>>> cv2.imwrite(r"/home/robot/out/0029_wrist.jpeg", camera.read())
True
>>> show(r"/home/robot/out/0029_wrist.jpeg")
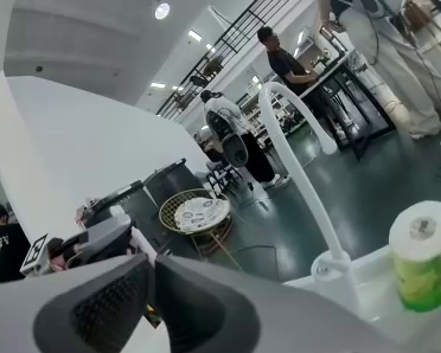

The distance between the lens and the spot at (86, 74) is 4.7 meters.
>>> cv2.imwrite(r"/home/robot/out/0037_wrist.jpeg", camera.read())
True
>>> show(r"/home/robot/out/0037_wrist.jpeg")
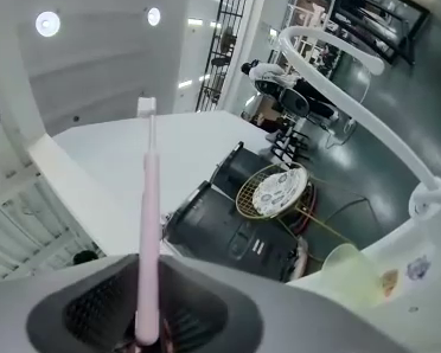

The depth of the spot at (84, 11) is 2.7 meters.
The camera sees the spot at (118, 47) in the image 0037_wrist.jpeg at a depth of 4.4 meters.
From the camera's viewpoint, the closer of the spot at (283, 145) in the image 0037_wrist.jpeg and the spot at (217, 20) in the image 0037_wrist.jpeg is the spot at (283, 145) in the image 0037_wrist.jpeg.
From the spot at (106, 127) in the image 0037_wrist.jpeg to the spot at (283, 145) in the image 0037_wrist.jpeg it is 3.4 meters.
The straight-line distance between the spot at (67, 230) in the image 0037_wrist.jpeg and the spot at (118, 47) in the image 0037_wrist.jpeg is 5.8 meters.
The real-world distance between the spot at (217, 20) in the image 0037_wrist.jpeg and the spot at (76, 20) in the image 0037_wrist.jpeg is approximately 4.3 meters.
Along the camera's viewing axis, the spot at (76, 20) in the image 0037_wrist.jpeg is 2.7 meters out.
